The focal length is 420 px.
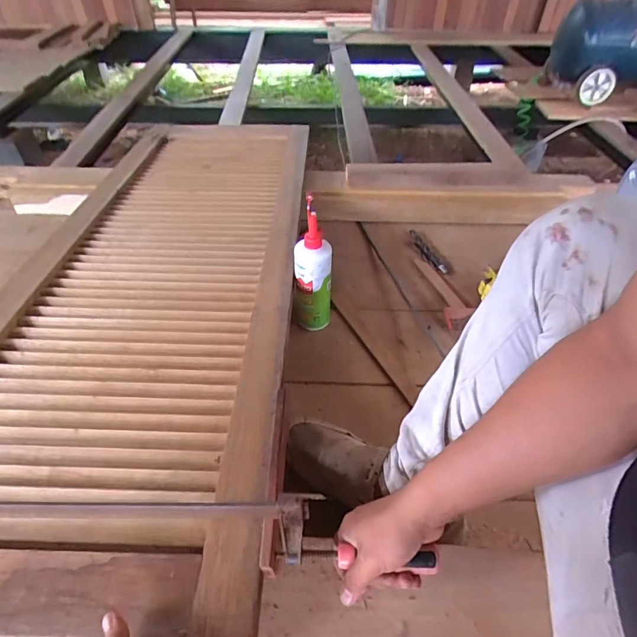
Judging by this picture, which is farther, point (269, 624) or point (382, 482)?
point (382, 482)

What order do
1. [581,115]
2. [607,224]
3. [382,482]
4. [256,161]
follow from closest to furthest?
[607,224]
[382,482]
[256,161]
[581,115]

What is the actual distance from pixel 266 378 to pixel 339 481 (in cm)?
17.4

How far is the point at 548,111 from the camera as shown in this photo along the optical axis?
1.657 meters

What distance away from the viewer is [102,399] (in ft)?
1.860

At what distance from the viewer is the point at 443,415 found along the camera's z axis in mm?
497

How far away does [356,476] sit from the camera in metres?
0.541

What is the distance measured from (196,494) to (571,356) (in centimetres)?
40.9

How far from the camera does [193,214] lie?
0.933 m

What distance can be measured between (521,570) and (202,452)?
0.387 meters

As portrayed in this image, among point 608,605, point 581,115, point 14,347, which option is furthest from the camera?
point 581,115

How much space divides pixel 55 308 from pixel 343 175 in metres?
0.749

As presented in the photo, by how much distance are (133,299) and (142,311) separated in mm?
42

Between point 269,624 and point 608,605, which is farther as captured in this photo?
point 269,624

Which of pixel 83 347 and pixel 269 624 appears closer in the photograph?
pixel 269 624

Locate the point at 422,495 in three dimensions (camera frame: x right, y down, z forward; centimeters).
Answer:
(9.9, 16.8, 39.4)

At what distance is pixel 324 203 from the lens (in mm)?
1071

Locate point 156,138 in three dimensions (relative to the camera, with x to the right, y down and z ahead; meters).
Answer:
(-0.502, -0.557, 1.288)

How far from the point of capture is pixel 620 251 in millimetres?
383

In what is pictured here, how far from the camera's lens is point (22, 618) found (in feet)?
1.237

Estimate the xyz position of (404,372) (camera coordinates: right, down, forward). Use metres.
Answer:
(0.157, 0.099, 0.761)

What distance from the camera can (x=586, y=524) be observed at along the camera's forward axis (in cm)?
34.7

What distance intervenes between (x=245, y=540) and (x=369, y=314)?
542 millimetres
